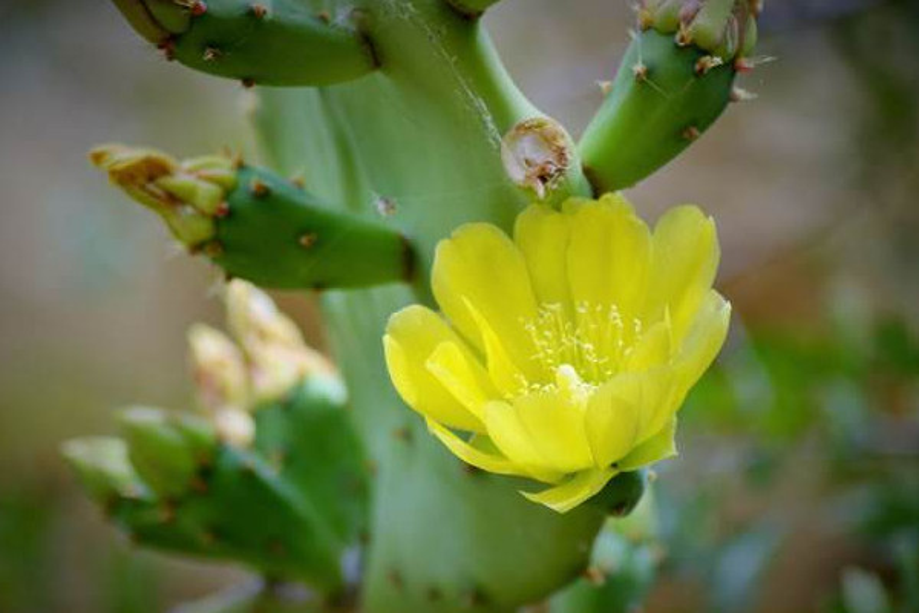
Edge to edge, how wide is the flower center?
1.9 cm
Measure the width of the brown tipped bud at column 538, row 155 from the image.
1.4 cm
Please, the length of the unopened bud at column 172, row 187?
2.8 cm
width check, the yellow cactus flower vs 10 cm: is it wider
no
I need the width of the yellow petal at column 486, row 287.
1.7 cm
